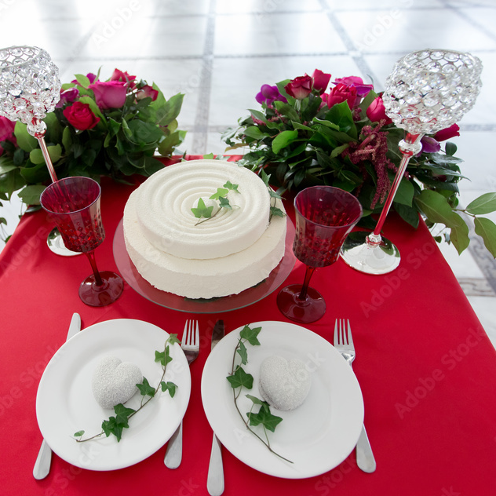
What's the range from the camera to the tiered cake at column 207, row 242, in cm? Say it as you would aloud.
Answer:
sixty-nine centimetres
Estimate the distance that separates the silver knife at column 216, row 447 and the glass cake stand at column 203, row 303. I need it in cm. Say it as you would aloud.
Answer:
twenty-two centimetres
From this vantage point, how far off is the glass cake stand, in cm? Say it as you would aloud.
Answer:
seventy-four centimetres
